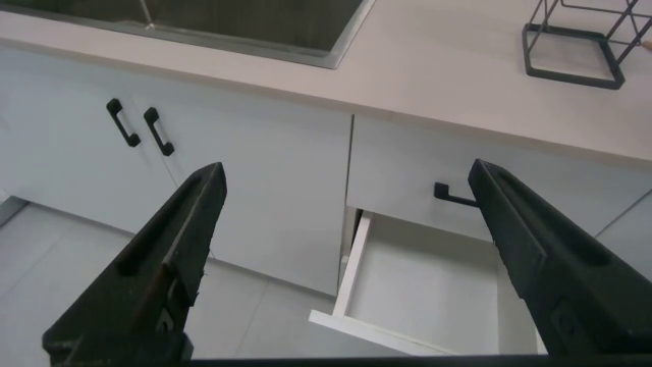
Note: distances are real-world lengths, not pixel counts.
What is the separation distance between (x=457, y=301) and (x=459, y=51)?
0.477m

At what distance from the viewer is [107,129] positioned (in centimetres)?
64.6

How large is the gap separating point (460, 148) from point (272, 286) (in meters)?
0.801

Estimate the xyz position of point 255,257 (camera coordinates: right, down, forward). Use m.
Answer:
(-0.182, 0.193, 0.904)

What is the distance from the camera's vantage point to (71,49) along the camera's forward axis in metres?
0.494

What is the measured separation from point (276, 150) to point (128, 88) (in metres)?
0.254

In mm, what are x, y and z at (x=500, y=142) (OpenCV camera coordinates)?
(212, -52, 395)

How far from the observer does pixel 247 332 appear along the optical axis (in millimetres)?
979

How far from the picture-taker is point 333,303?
40.67 inches

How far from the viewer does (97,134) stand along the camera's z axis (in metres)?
0.668

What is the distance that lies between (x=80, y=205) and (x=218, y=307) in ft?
1.679

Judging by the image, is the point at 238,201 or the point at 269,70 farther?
the point at 238,201

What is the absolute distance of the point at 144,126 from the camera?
0.602 meters

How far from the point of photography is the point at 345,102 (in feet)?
1.364

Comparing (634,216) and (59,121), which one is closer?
(634,216)

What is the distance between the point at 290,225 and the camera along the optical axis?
71.7 cm

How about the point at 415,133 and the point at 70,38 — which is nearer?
the point at 415,133

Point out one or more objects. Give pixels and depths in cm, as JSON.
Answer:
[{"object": "white drawer", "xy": [428, 285], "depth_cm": 69.8}]
